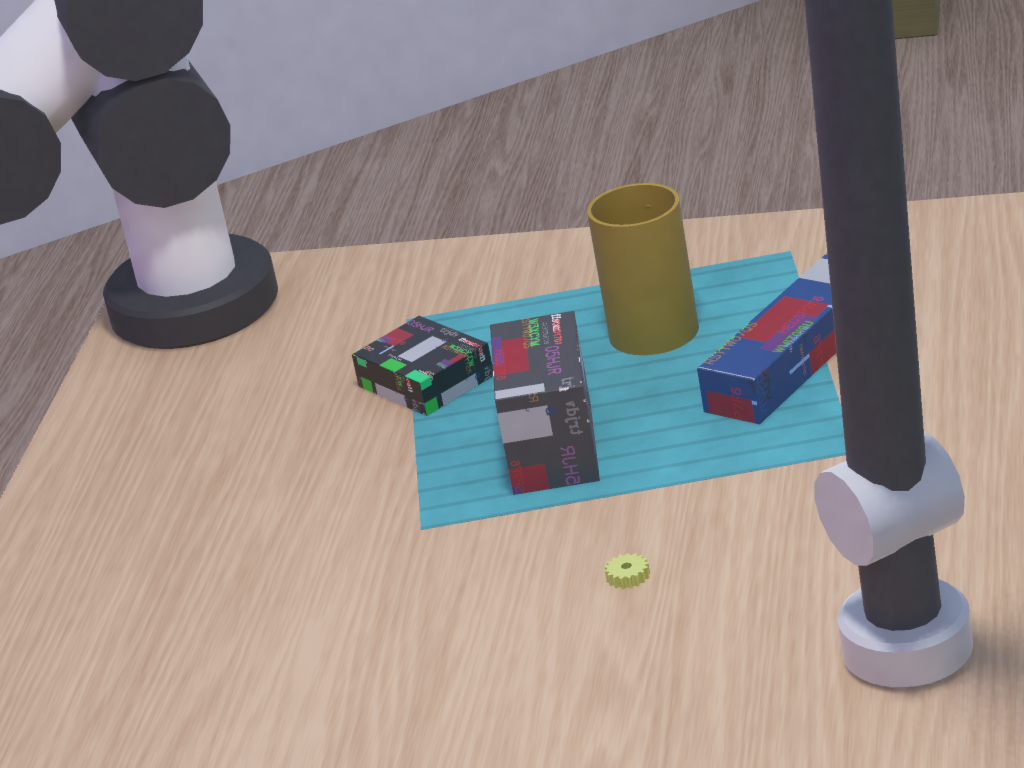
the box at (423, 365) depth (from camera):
2.27 metres
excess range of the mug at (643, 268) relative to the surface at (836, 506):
0.42 metres
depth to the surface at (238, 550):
2.14 metres
